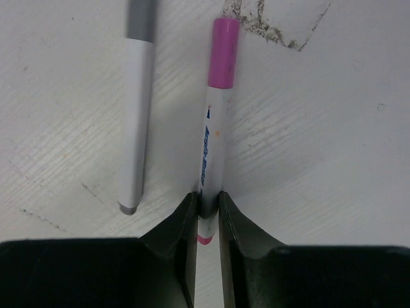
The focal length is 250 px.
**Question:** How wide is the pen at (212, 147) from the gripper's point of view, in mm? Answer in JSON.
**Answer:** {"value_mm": 12}

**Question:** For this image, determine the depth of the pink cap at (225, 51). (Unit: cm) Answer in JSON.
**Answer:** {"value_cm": 12}

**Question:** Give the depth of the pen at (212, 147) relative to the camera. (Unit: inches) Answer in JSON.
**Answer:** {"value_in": 5}

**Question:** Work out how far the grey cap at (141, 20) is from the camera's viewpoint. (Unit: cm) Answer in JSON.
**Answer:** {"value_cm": 12}

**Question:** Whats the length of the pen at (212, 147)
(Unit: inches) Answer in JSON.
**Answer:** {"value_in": 5}

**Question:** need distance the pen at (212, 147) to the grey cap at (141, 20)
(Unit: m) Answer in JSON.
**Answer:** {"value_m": 0.07}

